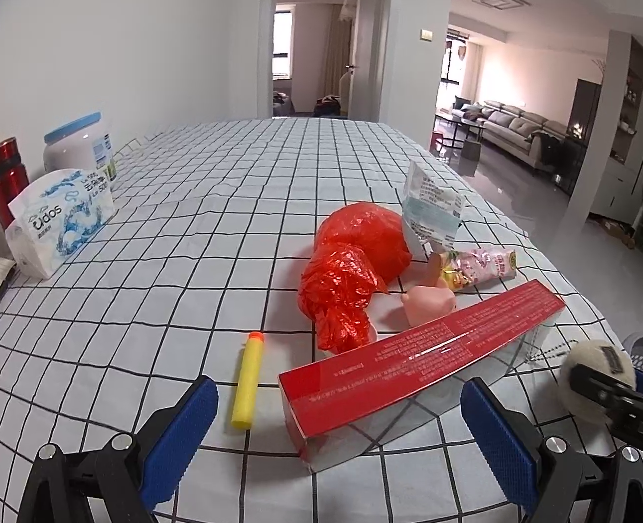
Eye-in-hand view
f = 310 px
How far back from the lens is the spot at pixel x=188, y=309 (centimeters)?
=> Roughly 23.7 cm.
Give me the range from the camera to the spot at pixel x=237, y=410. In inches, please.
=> Roughly 6.2 in.
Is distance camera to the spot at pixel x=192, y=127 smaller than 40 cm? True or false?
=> False.
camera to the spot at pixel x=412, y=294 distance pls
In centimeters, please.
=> Roughly 22.5 cm.
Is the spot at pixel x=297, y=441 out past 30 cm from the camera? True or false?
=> False.
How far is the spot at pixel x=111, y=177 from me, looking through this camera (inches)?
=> Roughly 18.2 in.
